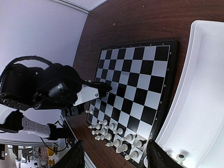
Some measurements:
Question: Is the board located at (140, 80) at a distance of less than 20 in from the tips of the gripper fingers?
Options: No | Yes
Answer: Yes

